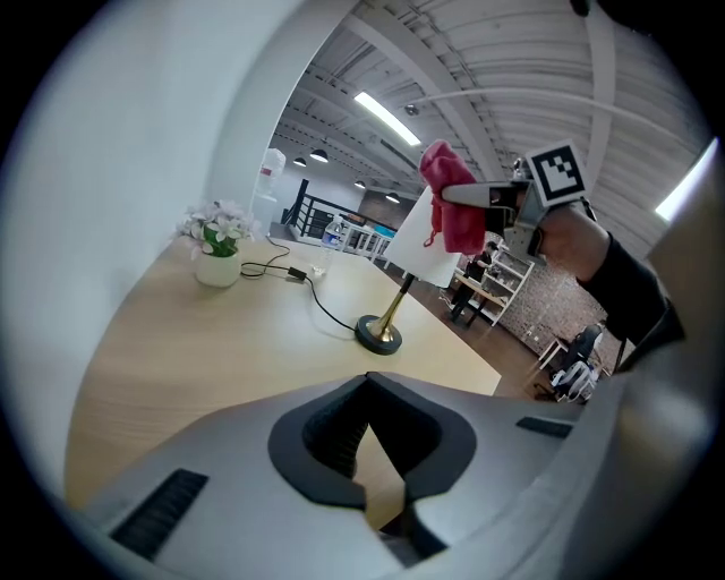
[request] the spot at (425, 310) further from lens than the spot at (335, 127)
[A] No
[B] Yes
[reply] [A]
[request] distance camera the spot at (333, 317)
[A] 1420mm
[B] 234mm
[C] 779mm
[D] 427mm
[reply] [D]
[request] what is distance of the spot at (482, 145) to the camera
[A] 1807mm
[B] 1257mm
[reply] [A]
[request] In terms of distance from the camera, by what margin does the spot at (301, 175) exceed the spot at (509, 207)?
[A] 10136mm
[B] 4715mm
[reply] [B]
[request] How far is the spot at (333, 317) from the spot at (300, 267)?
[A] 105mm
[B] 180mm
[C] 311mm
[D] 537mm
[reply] [C]
